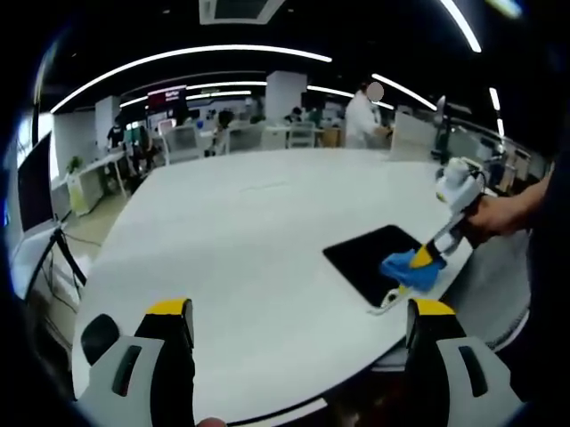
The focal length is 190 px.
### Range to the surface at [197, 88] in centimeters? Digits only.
369.9

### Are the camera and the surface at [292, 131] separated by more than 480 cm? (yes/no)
no

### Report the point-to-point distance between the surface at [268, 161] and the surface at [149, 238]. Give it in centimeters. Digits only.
72.1

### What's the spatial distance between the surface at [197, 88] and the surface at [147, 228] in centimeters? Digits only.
524.9

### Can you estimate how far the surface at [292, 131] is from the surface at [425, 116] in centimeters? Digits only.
461.2

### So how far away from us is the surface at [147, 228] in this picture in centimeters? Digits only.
40.0

